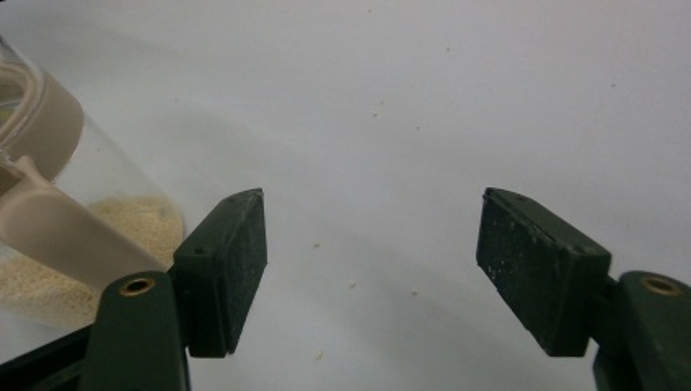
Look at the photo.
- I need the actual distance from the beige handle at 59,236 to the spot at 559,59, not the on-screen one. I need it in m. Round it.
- Approximately 0.26 meters.
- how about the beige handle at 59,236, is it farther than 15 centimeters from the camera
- No.
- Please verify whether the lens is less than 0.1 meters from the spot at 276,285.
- No.
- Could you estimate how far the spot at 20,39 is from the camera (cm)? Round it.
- Approximately 37 centimeters.
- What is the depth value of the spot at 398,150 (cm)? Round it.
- Approximately 20 centimeters.
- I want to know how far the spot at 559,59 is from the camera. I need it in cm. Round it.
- Approximately 22 centimeters.
